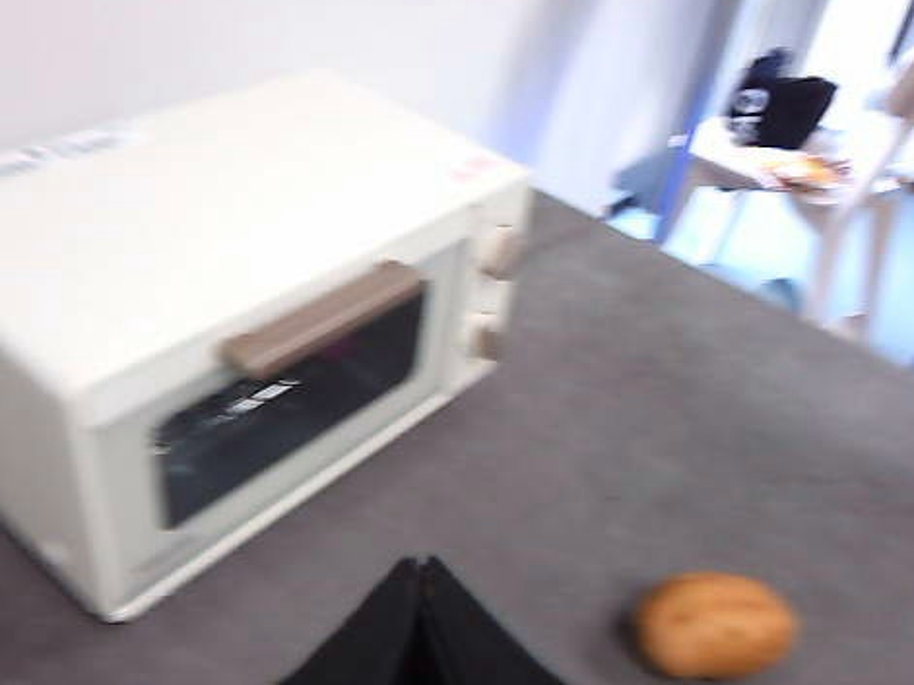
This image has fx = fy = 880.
Operator: From this photo, how wide is the potato in cm? Roughly is fine. Return JSON.
Robot: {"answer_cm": 6}
Operator: Out of the potato and the oven, which one is the farther away? Return JSON.
Robot: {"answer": "potato"}
Operator: Roughly how long would you say the potato is in cm? Roughly is fine. Return JSON.
Robot: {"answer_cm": 10}
